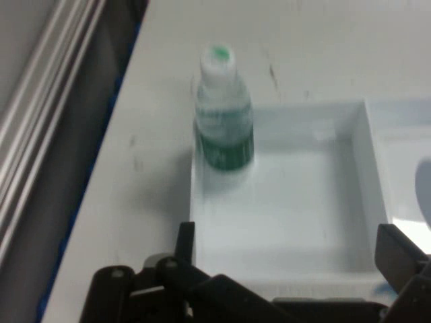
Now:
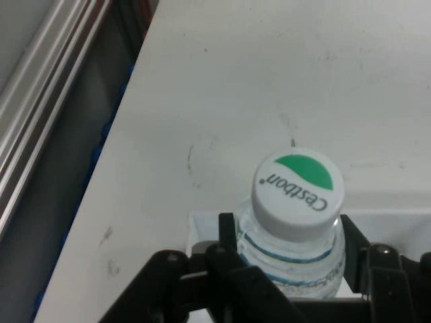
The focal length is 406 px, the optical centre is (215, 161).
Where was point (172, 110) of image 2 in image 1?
[176, 51]
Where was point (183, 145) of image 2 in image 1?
[186, 76]
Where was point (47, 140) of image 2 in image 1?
[73, 85]
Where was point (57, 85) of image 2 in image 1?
[79, 39]
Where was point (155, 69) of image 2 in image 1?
[160, 20]
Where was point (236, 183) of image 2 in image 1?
hidden
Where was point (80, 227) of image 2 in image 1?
[110, 138]
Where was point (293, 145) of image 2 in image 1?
[271, 74]
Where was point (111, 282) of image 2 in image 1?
[137, 173]
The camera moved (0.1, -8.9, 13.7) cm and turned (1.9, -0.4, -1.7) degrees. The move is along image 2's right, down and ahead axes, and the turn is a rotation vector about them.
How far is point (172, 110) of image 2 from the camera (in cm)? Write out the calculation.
Same point in image 1: (176, 51)
Lens distortion: small
With the camera's turn undone = (176, 51) rotated by (-1.9, 0.4, 1.7) degrees = (182, 64)
Disparity in y = 64 − 110 = -46 px
Pixels from centre = 64 − 161 = -97 px
Depth = (focal length × move down − pixels from centre × move ahead) ÷ disparity = (406 × (-8.9) − (-97) × 13.7) ÷ (-46) = (-3613.4 − (-1328.9)) ÷ (-46) = -2284.5 ÷ (-46) = 49.7 cm
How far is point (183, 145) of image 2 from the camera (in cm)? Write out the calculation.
Same point in image 1: (186, 76)
Lens distortion: small
With the camera's turn undone = (186, 76) rotated by (-1.9, 0.4, 1.7) degrees = (191, 89)
Disparity in y = 89 − 145 = -56 px
Pixels from centre = 89 − 161 = -72 px
Depth = (focal length × move down − pixels from centre × move ahead) ÷ disparity = (406 × (-8.9) − (-72) × 13.7) ÷ (-56) = (-3613.4 − (-986.4)) ÷ (-56) = -2627 ÷ (-56) = 46.9 cm
